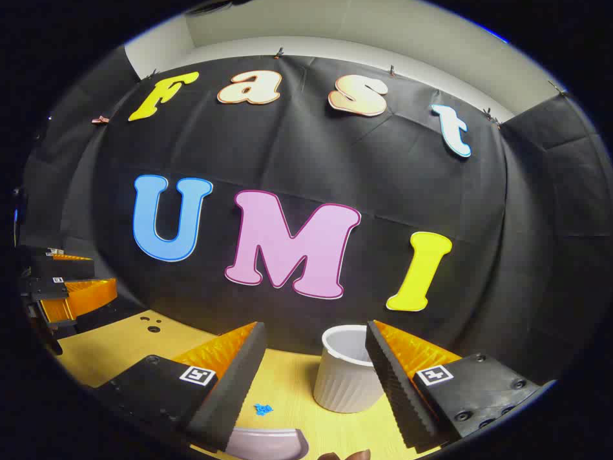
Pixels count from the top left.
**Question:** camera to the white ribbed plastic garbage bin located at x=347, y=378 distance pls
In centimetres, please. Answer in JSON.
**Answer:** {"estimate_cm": 30.2}

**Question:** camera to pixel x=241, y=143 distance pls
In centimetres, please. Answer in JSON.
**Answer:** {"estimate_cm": 53.4}

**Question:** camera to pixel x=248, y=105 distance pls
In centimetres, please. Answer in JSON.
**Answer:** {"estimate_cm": 51.8}

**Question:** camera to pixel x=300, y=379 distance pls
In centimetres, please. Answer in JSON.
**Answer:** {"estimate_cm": 46.1}

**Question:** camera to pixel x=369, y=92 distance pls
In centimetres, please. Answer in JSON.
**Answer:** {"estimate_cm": 50.6}

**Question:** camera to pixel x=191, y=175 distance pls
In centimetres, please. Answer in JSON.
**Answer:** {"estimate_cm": 54.3}

